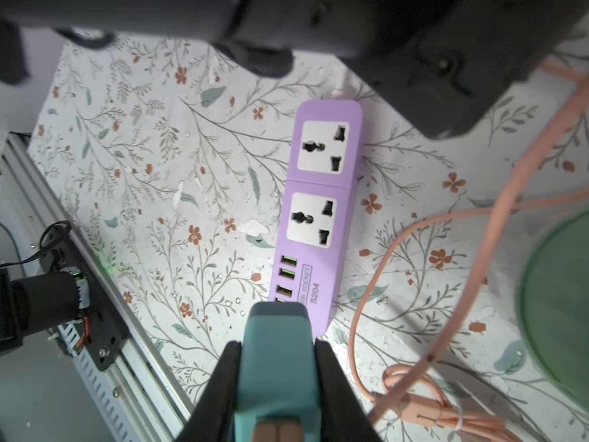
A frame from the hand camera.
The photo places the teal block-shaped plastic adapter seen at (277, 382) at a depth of 7.4 cm.
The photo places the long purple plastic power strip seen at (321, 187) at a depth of 18.7 cm.
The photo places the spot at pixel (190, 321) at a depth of 26.2 cm.
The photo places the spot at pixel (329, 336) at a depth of 21.2 cm.
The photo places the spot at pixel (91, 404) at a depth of 32.1 cm.
